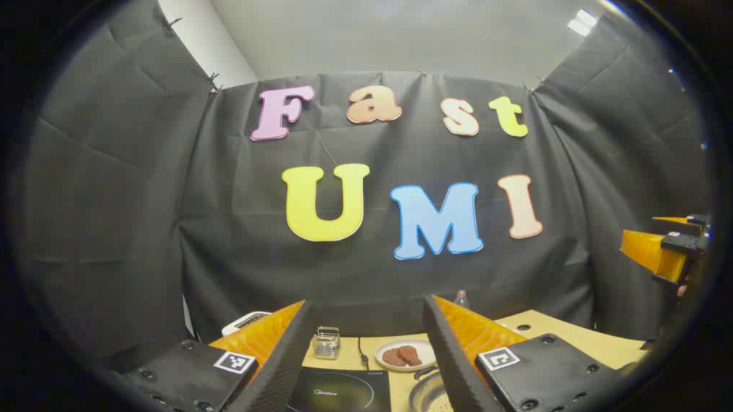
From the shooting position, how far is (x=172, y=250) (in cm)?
70.4

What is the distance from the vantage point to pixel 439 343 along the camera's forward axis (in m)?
0.100

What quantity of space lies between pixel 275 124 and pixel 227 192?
0.432 metres

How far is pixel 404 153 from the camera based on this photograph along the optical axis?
960 millimetres

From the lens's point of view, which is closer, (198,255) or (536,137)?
(198,255)

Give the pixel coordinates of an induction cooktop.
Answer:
[338, 402]

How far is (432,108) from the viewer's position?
1.033 meters

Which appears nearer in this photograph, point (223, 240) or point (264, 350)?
point (264, 350)

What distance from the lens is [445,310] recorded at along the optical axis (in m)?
0.126

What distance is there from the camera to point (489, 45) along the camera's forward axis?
1.653 metres

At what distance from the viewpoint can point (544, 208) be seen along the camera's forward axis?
899 millimetres

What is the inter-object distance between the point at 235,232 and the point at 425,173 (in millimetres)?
846

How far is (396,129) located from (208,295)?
120.5cm

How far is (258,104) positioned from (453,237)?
119.8cm

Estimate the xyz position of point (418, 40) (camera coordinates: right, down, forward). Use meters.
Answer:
(0.558, -1.970, 1.806)

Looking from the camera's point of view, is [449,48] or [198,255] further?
[449,48]

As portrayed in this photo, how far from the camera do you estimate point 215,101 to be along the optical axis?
1011 millimetres

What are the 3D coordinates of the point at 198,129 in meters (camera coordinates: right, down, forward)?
(-0.914, -0.463, 0.949)

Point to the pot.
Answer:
[434,405]
